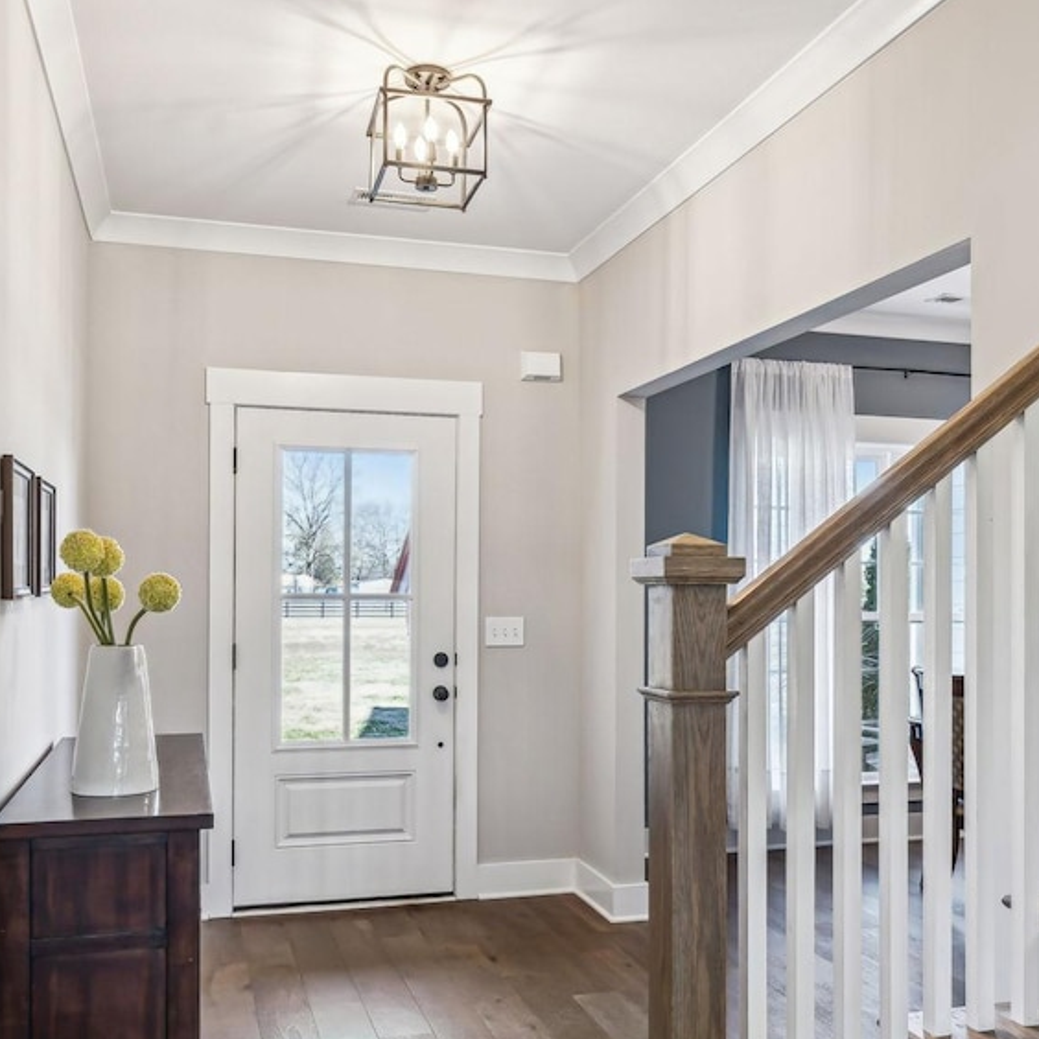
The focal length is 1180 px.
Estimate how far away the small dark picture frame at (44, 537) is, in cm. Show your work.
Edges: (47, 480), (45, 595)
Real size ~ 30.3 cm
Size in the image = sqrt((47 - 45)**2 + (595 - 480)**2) = 115 px
Depth = focal length * real size / size in the image = 1180 * 30.3 / 115 = 310.9 cm
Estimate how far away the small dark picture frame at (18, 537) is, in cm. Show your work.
Edges: (13, 455), (13, 601)
Real size ~ 32.0 cm
Size in the image = 601 - 455 = 146 px
Depth = focal length * real size / size in the image = 1180 * 32.0 / 146 = 258.6 cm
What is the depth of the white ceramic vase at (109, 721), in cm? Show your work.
Edges: (115, 645), (114, 799)
Real size ~ 33.2 cm
Size in the image = sqrt((115 - 114)**2 + (799 - 645)**2) = 154 px
Depth = focal length * real size / size in the image = 1180 * 33.2 / 154 = 254.4 cm
